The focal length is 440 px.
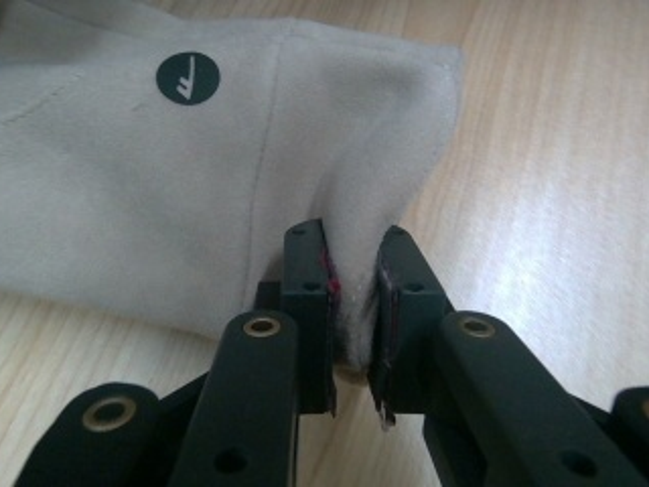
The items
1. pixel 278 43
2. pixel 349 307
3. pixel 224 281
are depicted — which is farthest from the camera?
pixel 278 43

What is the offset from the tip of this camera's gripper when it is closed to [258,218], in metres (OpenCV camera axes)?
(-0.021, -0.014, 0.003)

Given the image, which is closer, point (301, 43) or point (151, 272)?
point (151, 272)

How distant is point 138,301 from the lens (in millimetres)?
108

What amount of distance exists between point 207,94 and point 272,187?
38mm

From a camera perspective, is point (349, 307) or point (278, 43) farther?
point (278, 43)

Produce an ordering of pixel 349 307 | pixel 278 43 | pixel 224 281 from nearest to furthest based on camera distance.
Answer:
pixel 349 307 → pixel 224 281 → pixel 278 43

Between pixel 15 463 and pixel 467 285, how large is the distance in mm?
129

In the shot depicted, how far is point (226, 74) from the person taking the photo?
13.3 centimetres

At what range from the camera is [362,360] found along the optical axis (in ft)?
0.292

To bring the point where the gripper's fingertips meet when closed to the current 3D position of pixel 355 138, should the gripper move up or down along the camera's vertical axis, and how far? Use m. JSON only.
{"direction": "up", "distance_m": 0.037}

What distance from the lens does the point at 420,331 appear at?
0.077 metres

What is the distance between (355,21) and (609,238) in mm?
111

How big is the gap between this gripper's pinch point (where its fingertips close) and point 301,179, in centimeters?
2.8

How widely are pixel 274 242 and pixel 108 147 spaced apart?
0.058 metres

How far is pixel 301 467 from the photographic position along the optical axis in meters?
0.107

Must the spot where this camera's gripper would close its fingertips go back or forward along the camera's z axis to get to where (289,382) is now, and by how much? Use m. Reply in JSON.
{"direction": "back", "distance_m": 0.054}

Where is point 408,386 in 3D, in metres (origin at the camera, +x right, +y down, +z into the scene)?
(0.015, 0.026, 0.080)

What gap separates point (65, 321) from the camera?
11.3cm

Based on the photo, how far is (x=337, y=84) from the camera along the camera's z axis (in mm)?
131

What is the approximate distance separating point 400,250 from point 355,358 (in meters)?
0.024

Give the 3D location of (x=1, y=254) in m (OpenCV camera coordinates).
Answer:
(-0.085, 0.003, 0.111)

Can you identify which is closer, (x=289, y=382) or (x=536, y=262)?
(x=289, y=382)

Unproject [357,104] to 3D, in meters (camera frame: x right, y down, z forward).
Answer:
(0.010, -0.041, 0.130)

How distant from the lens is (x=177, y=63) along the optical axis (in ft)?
0.451

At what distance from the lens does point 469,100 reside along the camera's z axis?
14.6cm

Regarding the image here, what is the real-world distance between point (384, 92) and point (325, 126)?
2.0 centimetres
